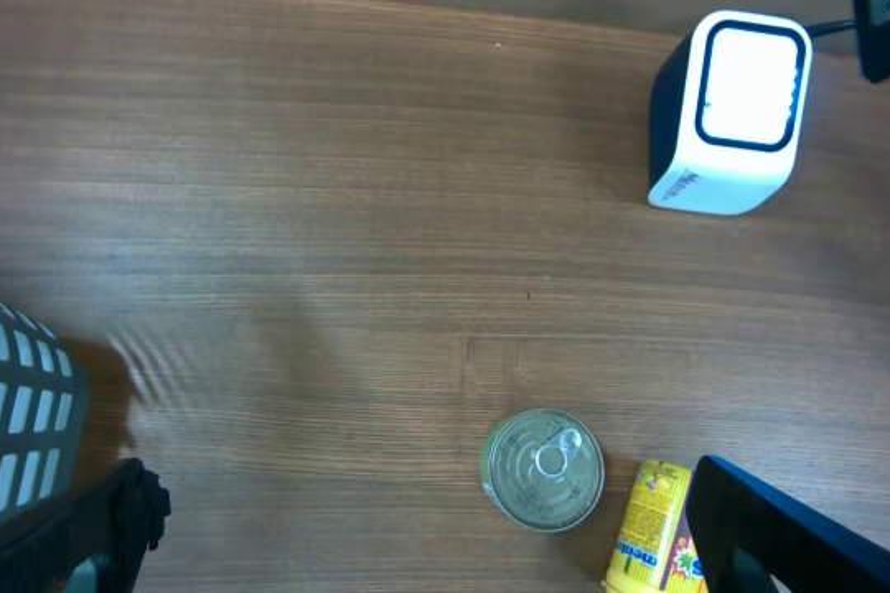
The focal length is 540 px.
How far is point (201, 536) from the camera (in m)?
0.341
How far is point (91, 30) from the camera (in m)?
0.418
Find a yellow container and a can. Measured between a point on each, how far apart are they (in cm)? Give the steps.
Yellow container: at (655, 567), depth: about 31.3 cm
Can: at (541, 455), depth: about 34.1 cm
Gap in the image plane: about 8.5 cm
Depth gap = 34.1 - 31.3 = 2.8 cm
Distance = sqrt(gap in the image plane^2 + depth gap^2) = sqrt(8.5^2 + 2.8^2) = 8.9 cm
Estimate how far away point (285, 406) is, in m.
0.365
